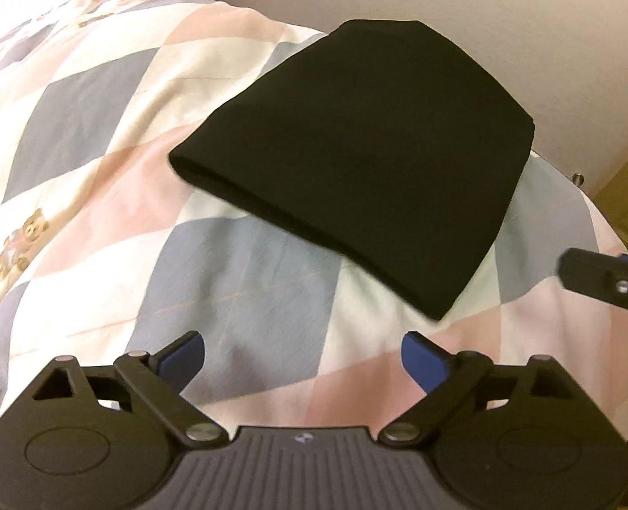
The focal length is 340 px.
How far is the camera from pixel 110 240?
0.219 m

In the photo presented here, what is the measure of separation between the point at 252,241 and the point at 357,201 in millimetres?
75

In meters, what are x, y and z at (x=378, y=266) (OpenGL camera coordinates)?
(0.037, -0.007, -0.196)

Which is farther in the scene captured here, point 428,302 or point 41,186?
point 41,186

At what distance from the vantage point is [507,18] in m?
0.734

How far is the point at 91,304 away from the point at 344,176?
0.630 feet

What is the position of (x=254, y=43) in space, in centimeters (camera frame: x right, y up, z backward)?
(-6.7, 24.5, -33.2)

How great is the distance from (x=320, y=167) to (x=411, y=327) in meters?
0.116

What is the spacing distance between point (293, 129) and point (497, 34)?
41.65 inches

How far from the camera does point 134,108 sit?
27.6 cm

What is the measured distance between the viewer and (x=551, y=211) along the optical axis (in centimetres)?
24.4

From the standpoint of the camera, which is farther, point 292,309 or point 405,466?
point 292,309

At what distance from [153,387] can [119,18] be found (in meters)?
0.464

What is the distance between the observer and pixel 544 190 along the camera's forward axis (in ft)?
0.841

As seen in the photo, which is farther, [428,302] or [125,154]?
[125,154]

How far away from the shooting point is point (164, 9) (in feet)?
1.062

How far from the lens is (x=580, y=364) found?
17.3cm

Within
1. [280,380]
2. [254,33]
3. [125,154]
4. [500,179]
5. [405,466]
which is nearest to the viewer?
[405,466]

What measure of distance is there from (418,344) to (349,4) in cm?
140.5

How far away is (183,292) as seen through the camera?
0.199 metres

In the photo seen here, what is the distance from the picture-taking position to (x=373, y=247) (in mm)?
198

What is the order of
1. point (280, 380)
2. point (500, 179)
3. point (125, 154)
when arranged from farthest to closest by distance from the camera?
point (125, 154) → point (500, 179) → point (280, 380)

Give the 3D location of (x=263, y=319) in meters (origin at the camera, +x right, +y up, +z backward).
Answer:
(-0.030, -0.039, -0.199)
